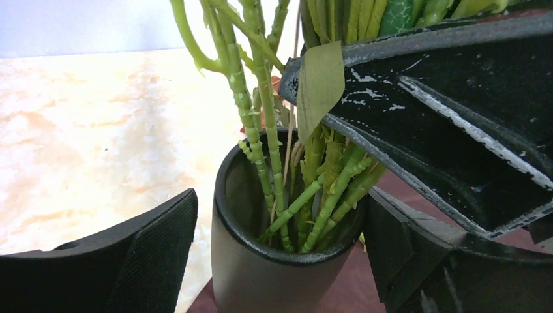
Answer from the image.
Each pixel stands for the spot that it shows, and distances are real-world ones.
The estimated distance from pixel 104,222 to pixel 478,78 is 14.5 inches.
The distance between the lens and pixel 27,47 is 18.5 inches.
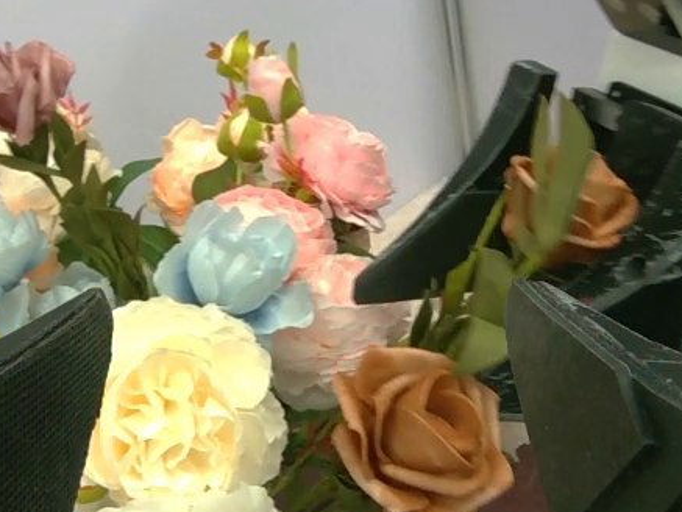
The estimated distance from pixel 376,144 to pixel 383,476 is 7.2 inches.
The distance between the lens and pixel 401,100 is 42.9 inches.
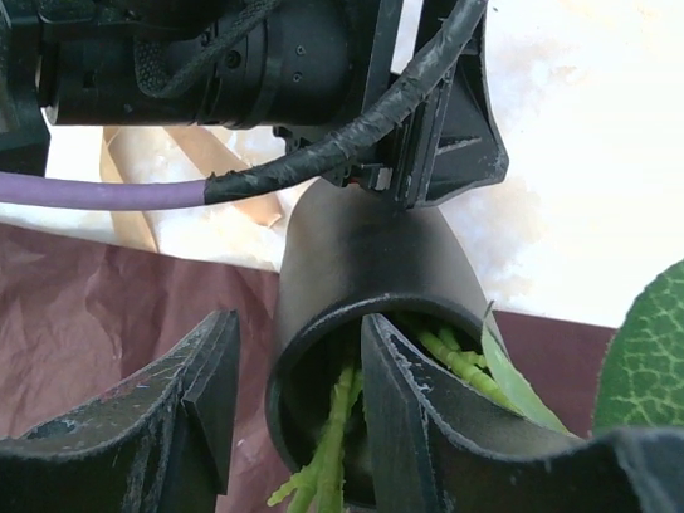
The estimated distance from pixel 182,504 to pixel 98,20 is 4.6 inches.
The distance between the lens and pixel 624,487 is 1.3 inches.
